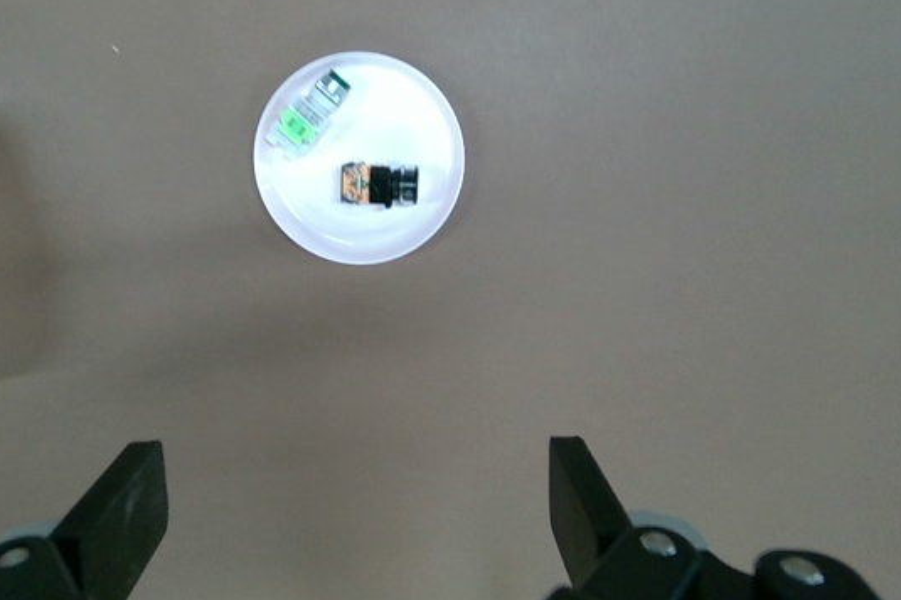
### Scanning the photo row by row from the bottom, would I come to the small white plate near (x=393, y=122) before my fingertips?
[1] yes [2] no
2

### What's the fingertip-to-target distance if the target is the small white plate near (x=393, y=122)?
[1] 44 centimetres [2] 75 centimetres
1

